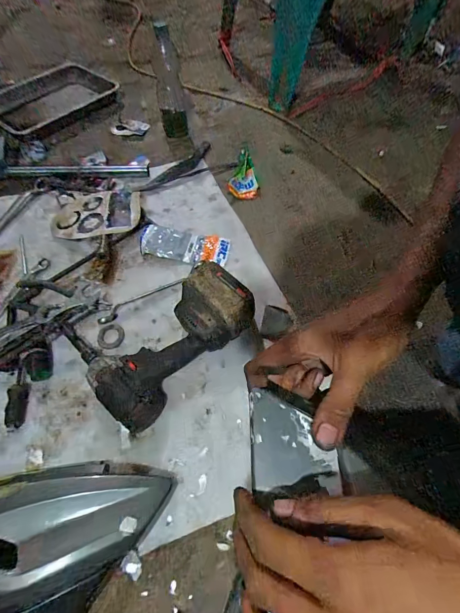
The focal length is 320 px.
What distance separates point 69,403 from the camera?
0.488m

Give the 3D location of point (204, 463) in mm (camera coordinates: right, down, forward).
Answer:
(-35, 214, 434)

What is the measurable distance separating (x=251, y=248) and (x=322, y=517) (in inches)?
20.13

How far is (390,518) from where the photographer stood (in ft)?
0.551

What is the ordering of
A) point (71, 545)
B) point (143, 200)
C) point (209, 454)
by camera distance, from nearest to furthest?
point (71, 545), point (209, 454), point (143, 200)

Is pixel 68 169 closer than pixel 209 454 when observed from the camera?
No

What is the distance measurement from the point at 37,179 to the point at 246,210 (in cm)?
49.3

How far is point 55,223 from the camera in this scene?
2.167 ft

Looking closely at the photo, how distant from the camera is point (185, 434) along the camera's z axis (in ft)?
1.490

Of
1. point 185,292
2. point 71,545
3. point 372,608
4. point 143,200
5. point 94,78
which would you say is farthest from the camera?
point 94,78

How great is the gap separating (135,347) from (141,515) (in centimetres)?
24.5

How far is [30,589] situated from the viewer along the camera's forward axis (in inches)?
13.07

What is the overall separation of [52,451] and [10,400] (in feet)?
0.343

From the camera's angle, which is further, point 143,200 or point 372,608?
point 143,200

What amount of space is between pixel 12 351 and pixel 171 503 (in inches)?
13.33

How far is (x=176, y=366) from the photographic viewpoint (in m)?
0.487

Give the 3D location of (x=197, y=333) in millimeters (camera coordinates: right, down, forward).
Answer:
(-49, 40, 473)

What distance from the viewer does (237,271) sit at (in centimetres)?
61.7

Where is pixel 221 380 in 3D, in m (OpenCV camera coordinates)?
(-0.013, 0.116, 0.494)

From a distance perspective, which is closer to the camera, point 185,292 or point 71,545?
point 71,545

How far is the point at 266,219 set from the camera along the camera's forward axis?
0.698 metres

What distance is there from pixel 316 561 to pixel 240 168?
0.737 m

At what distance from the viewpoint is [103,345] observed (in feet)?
1.745
